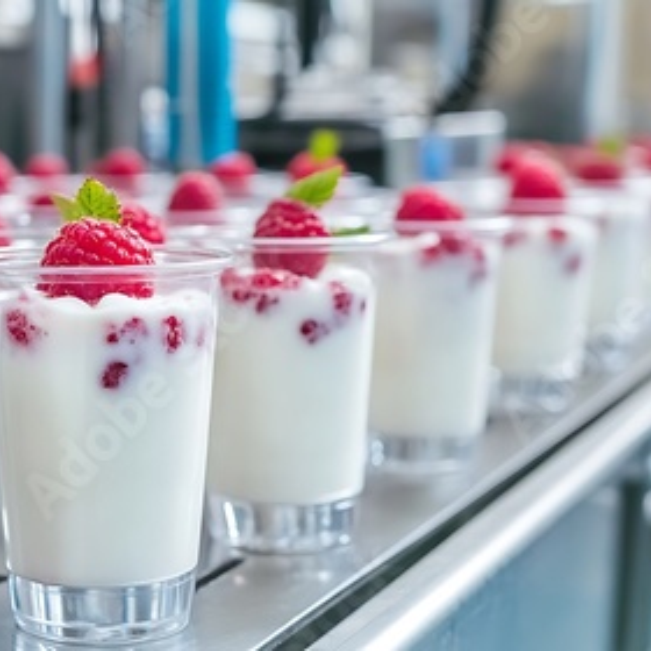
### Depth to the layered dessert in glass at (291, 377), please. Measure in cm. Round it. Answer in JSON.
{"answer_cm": 59}

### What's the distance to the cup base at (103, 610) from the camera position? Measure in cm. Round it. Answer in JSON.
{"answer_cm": 51}

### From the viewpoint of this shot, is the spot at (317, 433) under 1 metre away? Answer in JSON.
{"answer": true}

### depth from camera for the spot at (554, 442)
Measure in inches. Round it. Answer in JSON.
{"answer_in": 29}

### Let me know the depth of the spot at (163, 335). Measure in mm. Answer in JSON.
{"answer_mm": 505}

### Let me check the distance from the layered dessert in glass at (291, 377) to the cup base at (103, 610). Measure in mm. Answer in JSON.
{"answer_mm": 108}

